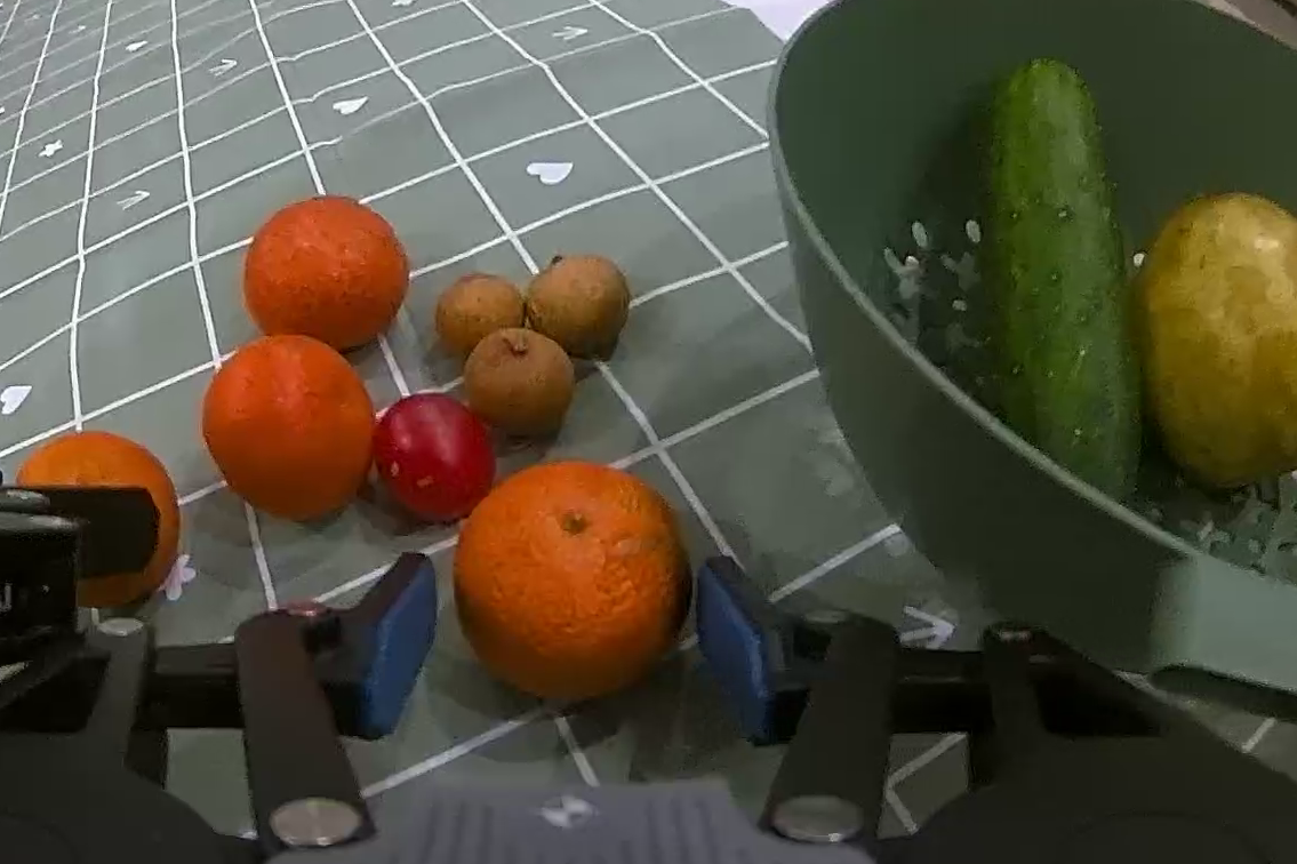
Do you think the small red fruit seen at <433, 456> is too wide for the gripper fingers if they open to 55 mm? Format: JSON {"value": false}
The yellow-green fruit seen at <1243, 333> stays where it is. Does the green bowl seen at <845, 286> need to be moved left or right to reach it? Format: JSON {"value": "right"}
Given the cucumber, is the small red fruit seen at <433, 456> left or right of it in the image? Format: JSON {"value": "left"}
Image-space vertical direction needed to move the cucumber onto the small red fruit seen at <433, 456>: up or down? Format: JSON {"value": "down"}
